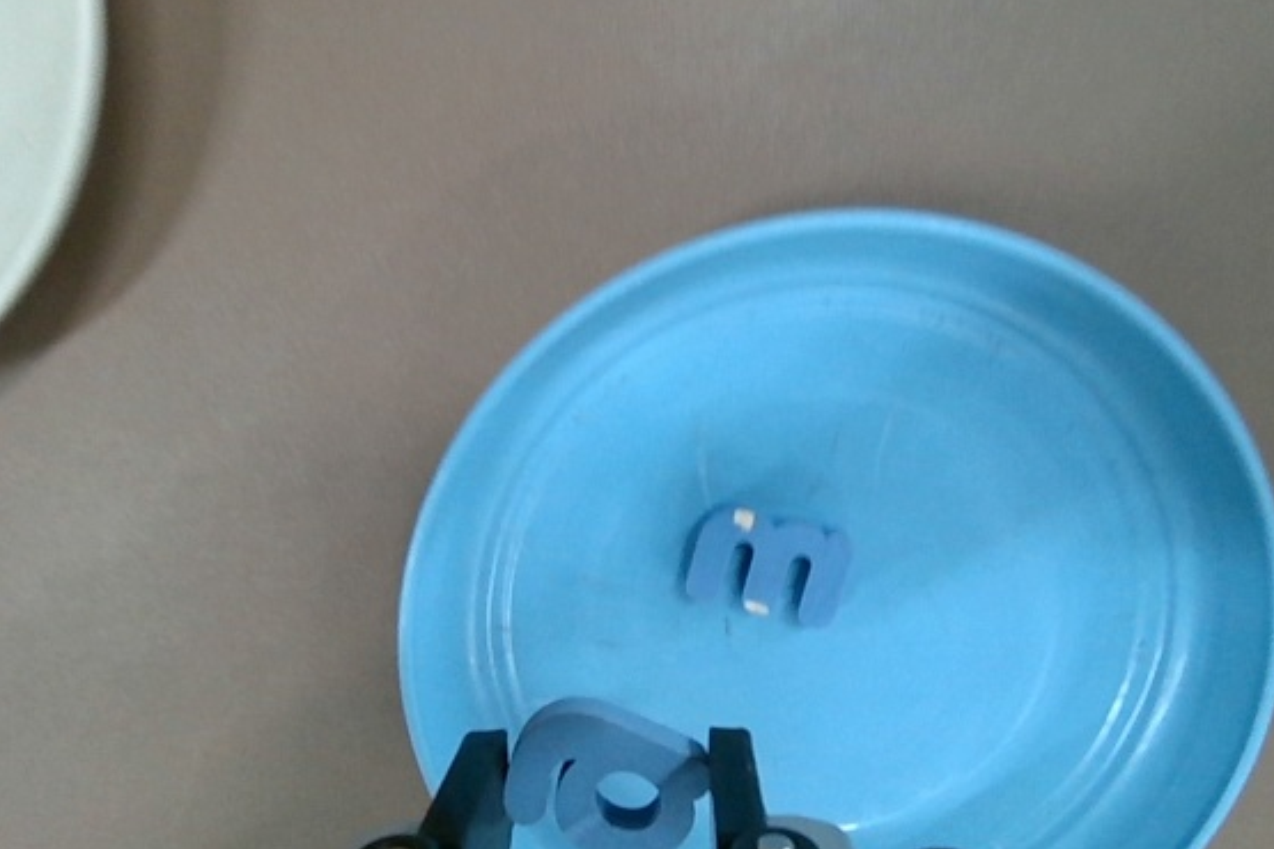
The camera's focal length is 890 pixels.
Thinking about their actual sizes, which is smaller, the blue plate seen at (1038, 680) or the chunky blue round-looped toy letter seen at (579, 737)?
The chunky blue round-looped toy letter.
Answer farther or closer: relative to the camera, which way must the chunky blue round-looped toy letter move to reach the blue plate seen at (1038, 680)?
Farther.
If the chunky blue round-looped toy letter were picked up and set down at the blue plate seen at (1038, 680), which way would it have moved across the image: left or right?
Right.
